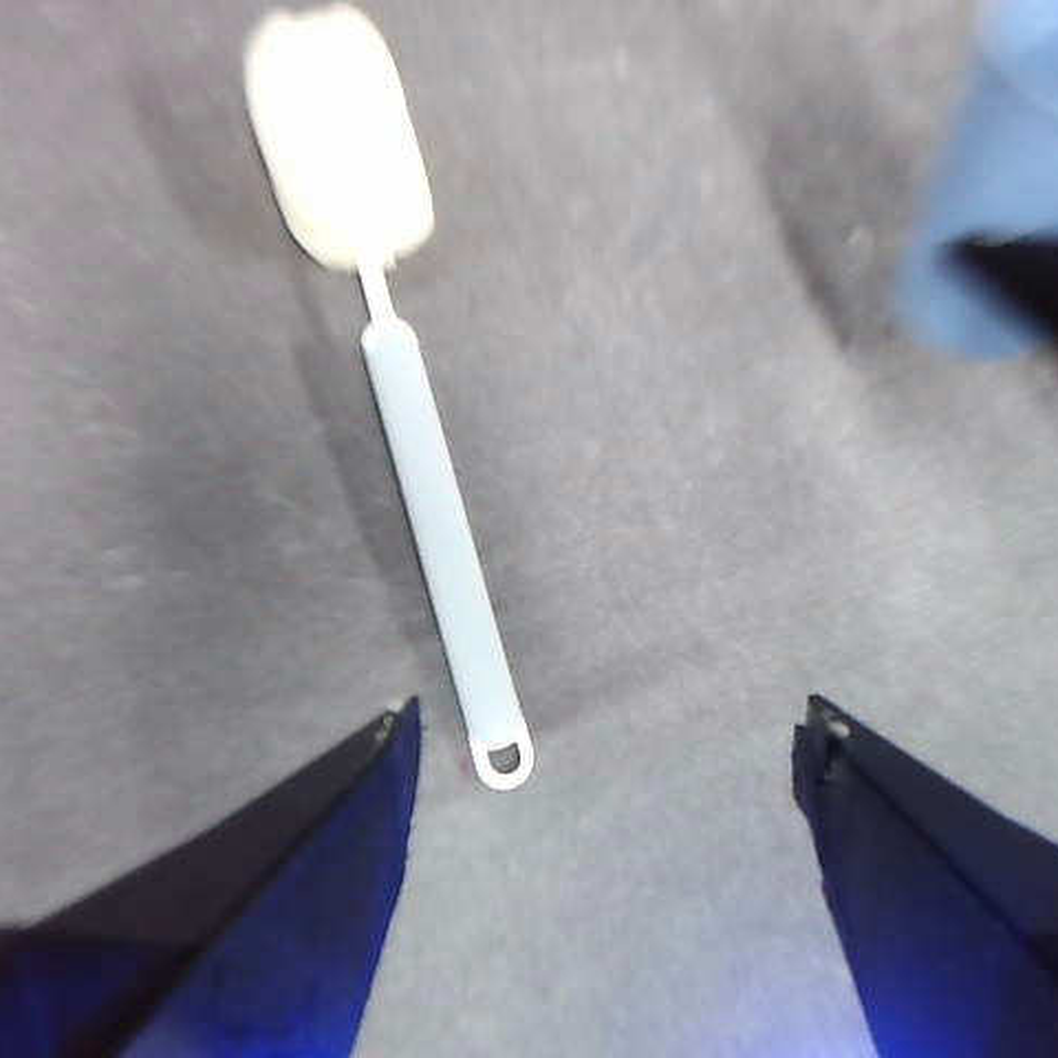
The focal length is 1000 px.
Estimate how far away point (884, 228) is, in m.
0.467
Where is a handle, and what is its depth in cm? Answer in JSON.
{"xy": [422, 457], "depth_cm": 34.8}
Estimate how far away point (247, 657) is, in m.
0.329
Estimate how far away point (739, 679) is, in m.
0.367
